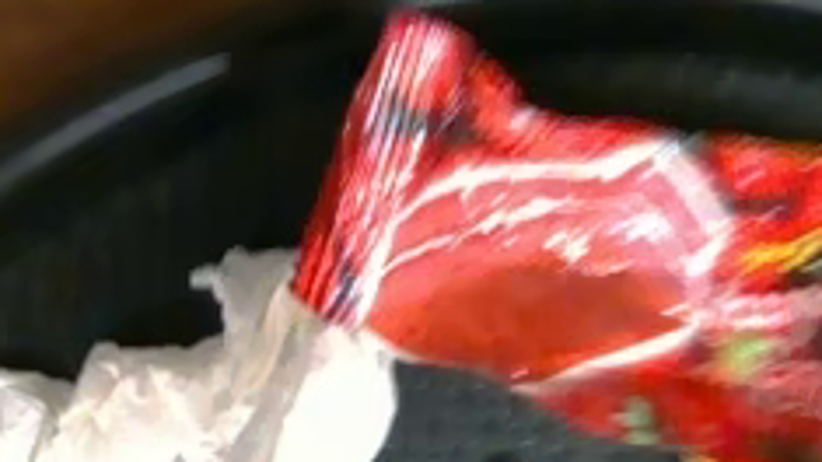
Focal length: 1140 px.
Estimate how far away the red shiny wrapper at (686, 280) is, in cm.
17.2
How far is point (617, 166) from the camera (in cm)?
16.2
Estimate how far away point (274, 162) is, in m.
0.184
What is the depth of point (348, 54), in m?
0.174
